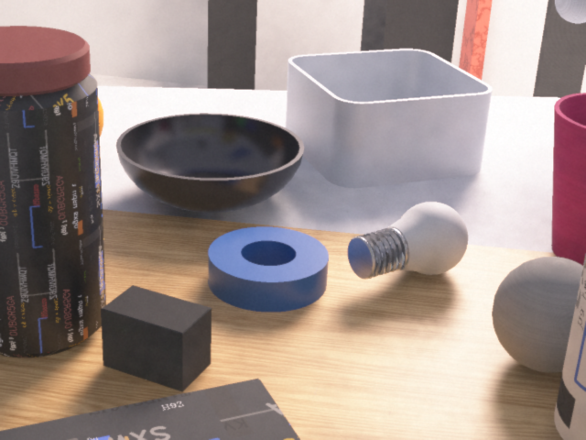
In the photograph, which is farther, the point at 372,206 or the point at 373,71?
the point at 373,71

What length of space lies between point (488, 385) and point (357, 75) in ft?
1.252

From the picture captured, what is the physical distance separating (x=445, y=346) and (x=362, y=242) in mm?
77

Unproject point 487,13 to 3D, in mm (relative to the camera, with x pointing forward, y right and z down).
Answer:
(3328, 666, -706)

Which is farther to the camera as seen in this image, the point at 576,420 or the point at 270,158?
the point at 270,158

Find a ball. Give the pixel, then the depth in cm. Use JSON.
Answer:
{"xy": [537, 312], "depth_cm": 46.6}

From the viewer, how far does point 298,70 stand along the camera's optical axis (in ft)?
2.445

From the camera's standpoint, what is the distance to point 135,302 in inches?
18.70

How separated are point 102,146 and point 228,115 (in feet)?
0.362

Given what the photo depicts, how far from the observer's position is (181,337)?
0.453m

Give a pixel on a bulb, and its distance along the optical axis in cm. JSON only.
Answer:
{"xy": [412, 243], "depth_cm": 55.7}

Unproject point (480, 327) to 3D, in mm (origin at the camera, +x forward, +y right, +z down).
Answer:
(534, 103, 59)

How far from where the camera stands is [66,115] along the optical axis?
1.440 ft

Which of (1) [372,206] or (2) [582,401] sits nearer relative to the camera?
(2) [582,401]

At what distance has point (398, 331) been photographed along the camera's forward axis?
0.526m

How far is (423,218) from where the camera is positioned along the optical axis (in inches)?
22.26

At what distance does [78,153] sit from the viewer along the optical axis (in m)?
0.452

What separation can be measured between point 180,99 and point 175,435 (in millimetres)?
496

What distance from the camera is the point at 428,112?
27.55 inches
